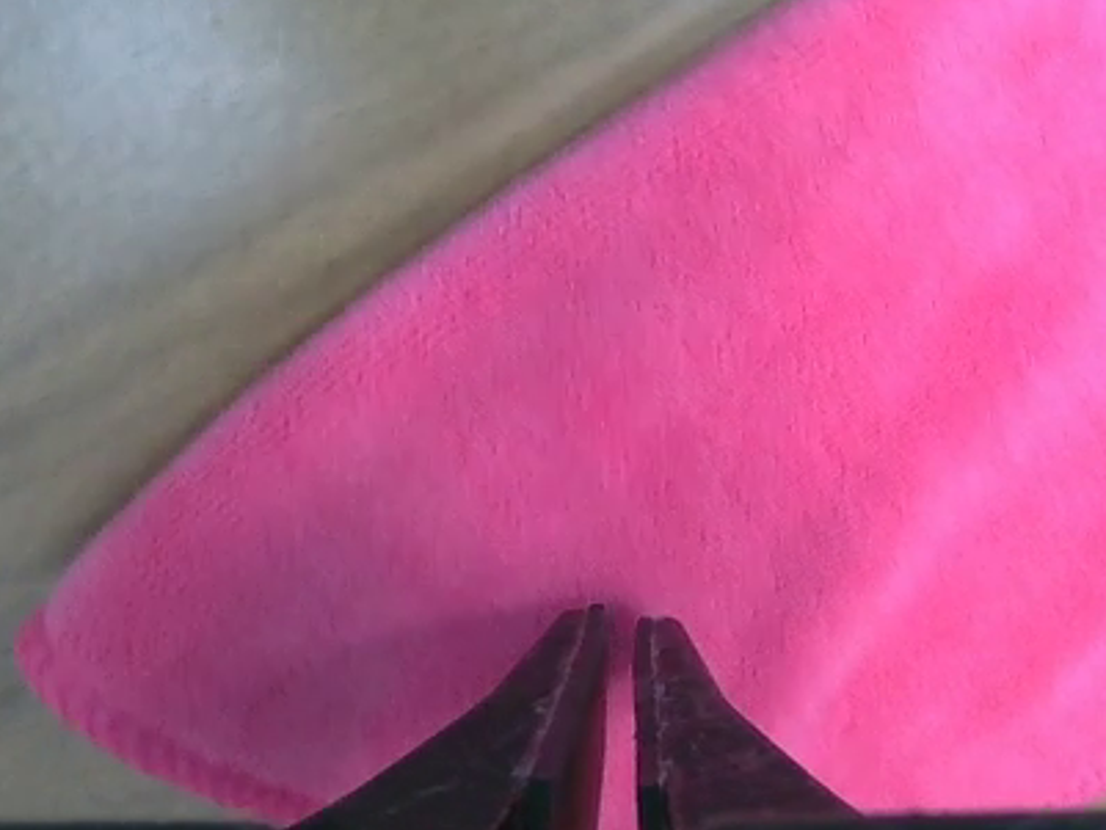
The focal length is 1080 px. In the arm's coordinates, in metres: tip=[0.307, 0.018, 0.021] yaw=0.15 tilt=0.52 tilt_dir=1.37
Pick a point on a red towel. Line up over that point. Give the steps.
Red towel: at (1035, 335)
Going straight down, the gripper lands at: (619, 632)
Gap right in the image ≈ 0.060 m
Gap up in the image ≈ 0.036 m
Image right, in the arm's axes = (cos(yaw), sin(yaw)) = (cos(0.15), sin(0.15)) = (0.989, 0.149)
Image up, in the arm's axes = (-sin(yaw), cos(yaw)) = (-0.149, 0.989)
Move = gap right * image right + gap up * image up = 0.060 * (0.989, 0.149) + 0.036 * (-0.149, 0.989) = (0.054, 0.045) m
New position = tip + move = (0.307, 0.018) + (0.054, 0.045) = (0.361, 0.063) m
Length of the move = sqrt(0.054^2 + 0.045^2) = 0.070 m
Lined up already (within 0.02 m)? 0.070 >= 0.02, so no
